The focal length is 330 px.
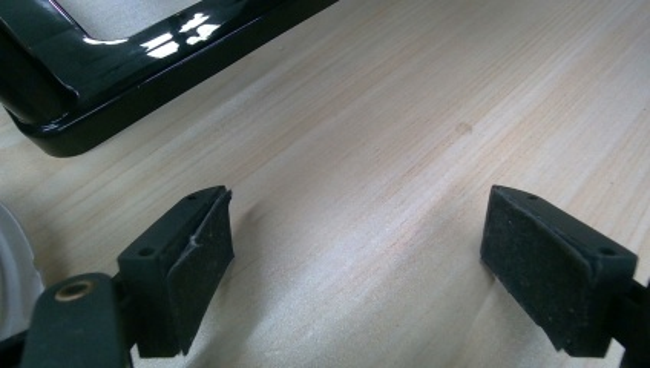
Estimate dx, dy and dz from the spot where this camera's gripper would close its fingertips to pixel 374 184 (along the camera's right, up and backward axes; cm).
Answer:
(0.7, 0.7, -0.1)

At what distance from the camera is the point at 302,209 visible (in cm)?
11.0

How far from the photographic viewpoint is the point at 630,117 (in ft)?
0.422

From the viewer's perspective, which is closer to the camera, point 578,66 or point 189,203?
point 189,203

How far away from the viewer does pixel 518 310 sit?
3.75 inches

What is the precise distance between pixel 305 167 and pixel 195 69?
61mm

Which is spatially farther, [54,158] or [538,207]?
[54,158]

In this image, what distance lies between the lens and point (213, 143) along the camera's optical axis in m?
0.122

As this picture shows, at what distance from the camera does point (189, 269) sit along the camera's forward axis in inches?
2.64

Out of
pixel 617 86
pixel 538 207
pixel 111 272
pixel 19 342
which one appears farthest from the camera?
pixel 617 86

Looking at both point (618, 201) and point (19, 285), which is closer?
point (19, 285)

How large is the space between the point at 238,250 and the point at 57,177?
0.071m

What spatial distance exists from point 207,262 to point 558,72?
156mm

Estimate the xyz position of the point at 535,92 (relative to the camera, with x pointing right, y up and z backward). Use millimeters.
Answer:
(86, 37, -135)

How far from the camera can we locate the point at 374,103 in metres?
0.132

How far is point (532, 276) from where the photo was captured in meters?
0.069

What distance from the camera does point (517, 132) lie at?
0.411 feet

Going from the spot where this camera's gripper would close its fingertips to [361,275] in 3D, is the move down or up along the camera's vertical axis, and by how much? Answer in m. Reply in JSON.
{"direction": "down", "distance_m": 0.020}

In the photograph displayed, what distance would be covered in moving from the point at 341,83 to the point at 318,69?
1.2 centimetres

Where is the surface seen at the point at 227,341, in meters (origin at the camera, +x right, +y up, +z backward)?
(-0.027, -0.043, -0.091)

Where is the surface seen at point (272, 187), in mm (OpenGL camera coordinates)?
(-18, -1, -114)

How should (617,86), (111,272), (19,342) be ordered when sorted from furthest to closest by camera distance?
(617,86)
(111,272)
(19,342)

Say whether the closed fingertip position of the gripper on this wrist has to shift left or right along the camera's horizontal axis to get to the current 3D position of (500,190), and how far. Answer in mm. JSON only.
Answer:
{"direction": "right", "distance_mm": 34}

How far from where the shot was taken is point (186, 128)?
0.125 metres

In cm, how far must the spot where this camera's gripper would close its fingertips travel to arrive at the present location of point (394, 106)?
4.6

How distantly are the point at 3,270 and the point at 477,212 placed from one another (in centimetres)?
13.3

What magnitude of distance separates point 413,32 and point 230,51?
0.082 metres
